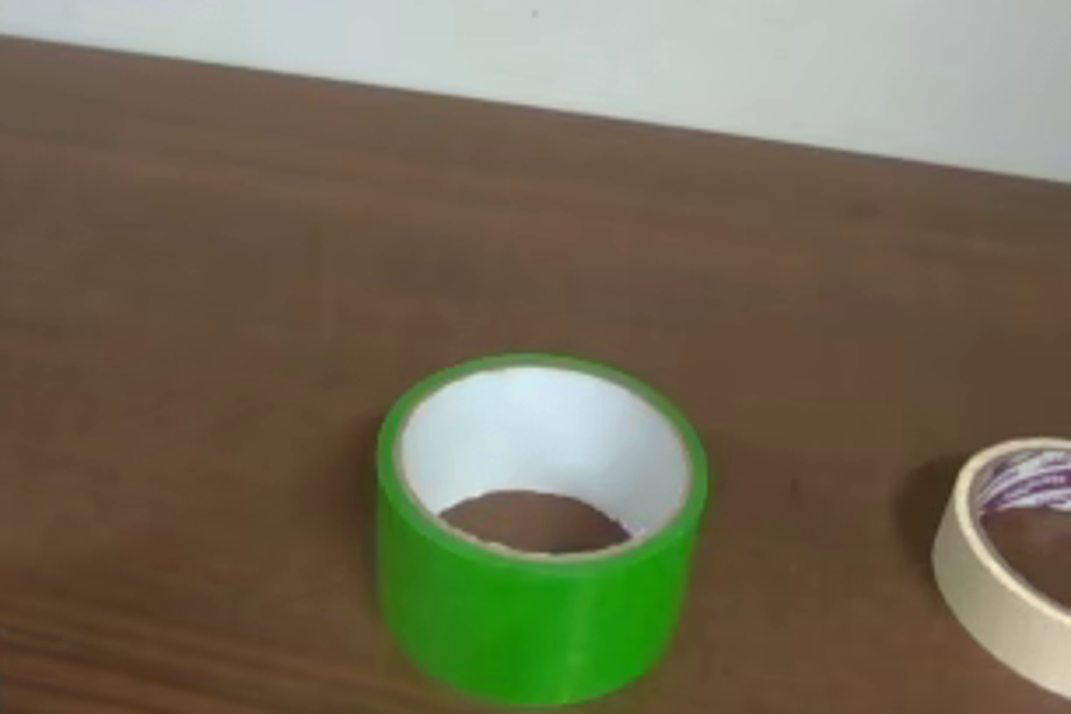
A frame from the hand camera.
The green tape roll at <533, 628> is approximately 3.2 inches in width.
Measured from the camera, the farther of the white tape roll at <1051, 474> and the green tape roll at <533, 628> is the white tape roll.
